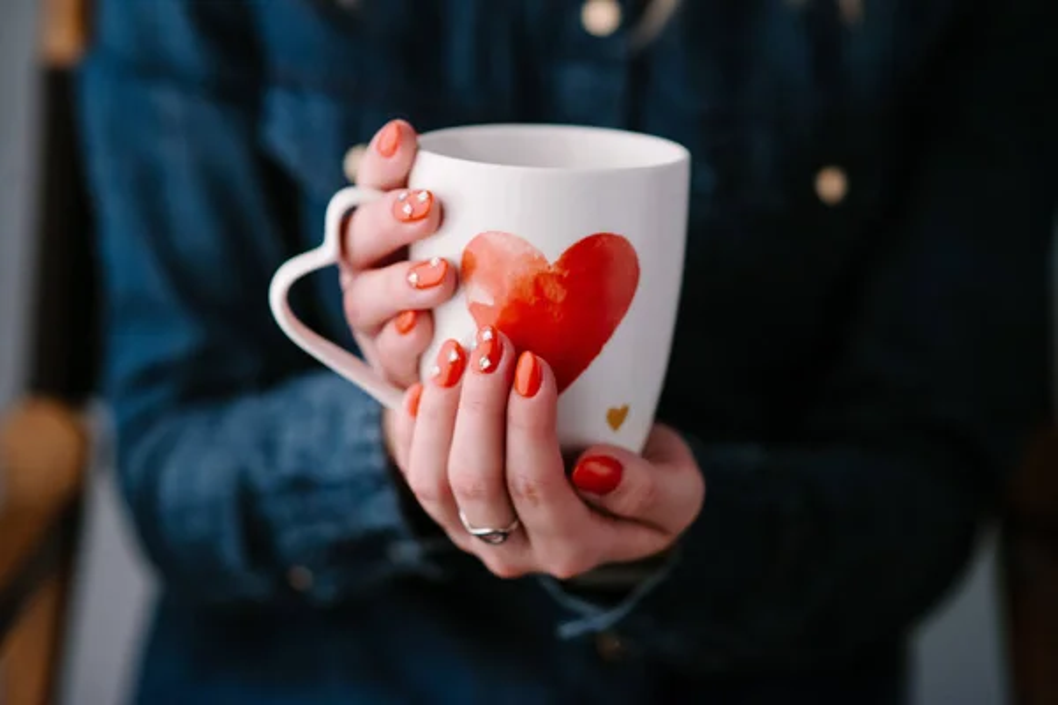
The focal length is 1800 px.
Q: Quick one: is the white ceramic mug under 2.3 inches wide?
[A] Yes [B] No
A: B
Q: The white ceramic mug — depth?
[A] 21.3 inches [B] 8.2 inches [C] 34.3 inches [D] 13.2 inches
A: A
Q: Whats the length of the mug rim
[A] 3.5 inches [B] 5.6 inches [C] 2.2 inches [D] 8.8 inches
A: A
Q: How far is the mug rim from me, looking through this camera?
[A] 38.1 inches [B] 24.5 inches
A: B
